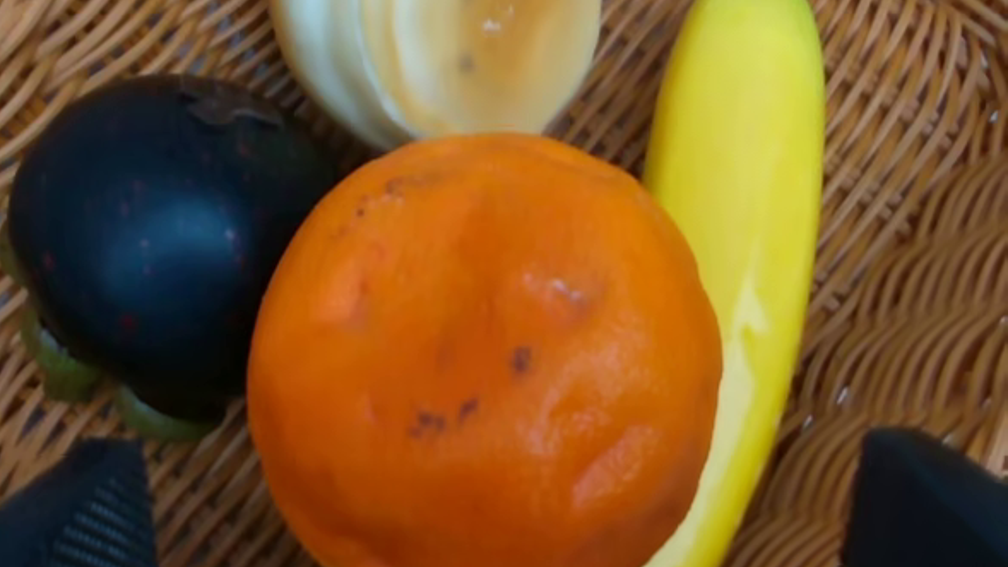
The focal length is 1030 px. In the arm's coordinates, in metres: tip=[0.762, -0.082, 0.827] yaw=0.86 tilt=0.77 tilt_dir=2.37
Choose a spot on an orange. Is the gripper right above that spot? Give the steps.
Orange: pixel (485, 372)
Spot straight below the gripper: (493, 475)
Error right in the picture ≈ 0.000 m
Error up in the picture ≈ 0.013 m
Picture right, in the arm's axes = (cos(yaw), sin(yaw)) = (cos(0.86), sin(0.86)) = (0.652, 0.758)
Picture up, in the arm's axes = (-sin(yaw), cos(yaw)) = (-0.758, 0.652)
Move = error right × picture right + error up × picture up = 0.000 × (0.652, 0.758) + 0.013 × (-0.758, 0.652) = (-0.010, 0.008) m
Target = tip + move = (0.762, -0.082) + (-0.010, 0.008) = (0.752, -0.074) m
Length of the move = √((-0.010)² + 0.008²) = 0.013 m
Lined up (within 0.02 m)? 0.013 < 0.02, so yes
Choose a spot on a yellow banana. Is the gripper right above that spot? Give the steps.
Yellow banana: pixel (736, 149)
Spot straight below the gripper: (493, 475)
Error right in the picture ≈ 0.052 m
Error up in the picture ≈ 0.067 m
Picture right, in the arm's axes = (cos(yaw), sin(yaw)) = (cos(0.86), sin(0.86)) = (0.652, 0.758)
Picture up, in the arm's axes = (-sin(yaw), cos(yaw)) = (-0.758, 0.652)
Move = error right × picture right + error up × picture up = 0.052 × (0.652, 0.758) + 0.067 × (-0.758, 0.652) = (-0.017, 0.083) m
Target = tip + move = (0.762, -0.082) + (-0.017, 0.083) = (0.745, 0.001) m
Length of the move = √((-0.017)² + 0.083²) = 0.085 m
Lined up (within 0.02 m)? 0.085 ≥ 0.02, so no
